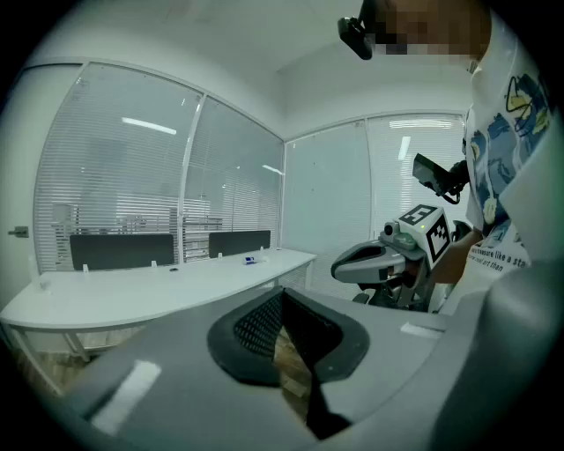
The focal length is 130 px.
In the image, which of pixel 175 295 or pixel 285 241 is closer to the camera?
pixel 175 295

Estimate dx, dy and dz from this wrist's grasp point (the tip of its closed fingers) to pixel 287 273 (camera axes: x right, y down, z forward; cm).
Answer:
(3.9, 34.6, 90.7)

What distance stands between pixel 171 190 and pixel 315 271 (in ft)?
5.36

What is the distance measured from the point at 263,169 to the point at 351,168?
100.3 cm

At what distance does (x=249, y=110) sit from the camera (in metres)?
1.28

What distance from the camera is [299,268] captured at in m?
1.16

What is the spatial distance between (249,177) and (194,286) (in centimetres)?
117.2

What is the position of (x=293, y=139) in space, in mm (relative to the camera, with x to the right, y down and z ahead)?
(159, -1195, 1716)

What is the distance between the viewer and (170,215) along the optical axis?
0.84 metres

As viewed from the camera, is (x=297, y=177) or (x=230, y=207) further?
(x=297, y=177)

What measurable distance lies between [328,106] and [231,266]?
2176 mm

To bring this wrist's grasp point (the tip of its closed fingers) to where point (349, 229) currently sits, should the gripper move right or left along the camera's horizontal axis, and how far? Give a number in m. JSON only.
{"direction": "right", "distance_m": 0.685}

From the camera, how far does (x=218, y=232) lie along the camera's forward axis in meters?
1.13

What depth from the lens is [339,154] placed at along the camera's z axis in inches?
52.39

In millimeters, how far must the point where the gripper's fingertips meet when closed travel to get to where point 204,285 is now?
776

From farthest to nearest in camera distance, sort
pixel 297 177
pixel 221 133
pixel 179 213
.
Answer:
pixel 297 177 → pixel 221 133 → pixel 179 213

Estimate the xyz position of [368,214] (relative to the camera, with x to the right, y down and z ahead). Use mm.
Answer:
(848, -86, 1166)

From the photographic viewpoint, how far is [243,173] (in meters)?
1.34

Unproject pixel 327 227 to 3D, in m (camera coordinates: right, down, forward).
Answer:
(0.505, 0.050, 1.433)

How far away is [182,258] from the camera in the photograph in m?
0.91

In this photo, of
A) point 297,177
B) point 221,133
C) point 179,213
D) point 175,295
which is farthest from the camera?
point 297,177

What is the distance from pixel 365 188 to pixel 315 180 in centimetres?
56.8

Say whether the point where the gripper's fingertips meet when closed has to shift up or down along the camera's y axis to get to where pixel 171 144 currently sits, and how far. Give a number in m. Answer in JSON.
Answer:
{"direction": "up", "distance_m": 0.680}

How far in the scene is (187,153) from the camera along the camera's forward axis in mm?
891

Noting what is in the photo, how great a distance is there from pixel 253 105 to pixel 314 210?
152.2cm

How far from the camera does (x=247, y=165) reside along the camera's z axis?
1.36 m

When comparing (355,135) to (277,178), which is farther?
(277,178)
